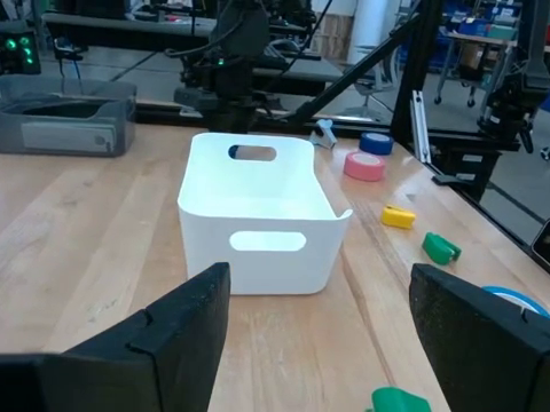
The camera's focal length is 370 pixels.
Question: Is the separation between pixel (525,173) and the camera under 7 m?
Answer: Yes.

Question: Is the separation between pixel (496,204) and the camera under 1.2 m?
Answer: No.

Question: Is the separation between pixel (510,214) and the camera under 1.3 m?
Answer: No.

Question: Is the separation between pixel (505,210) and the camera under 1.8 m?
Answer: No.

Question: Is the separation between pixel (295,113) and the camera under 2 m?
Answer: Yes.

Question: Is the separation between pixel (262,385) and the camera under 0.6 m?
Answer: Yes.

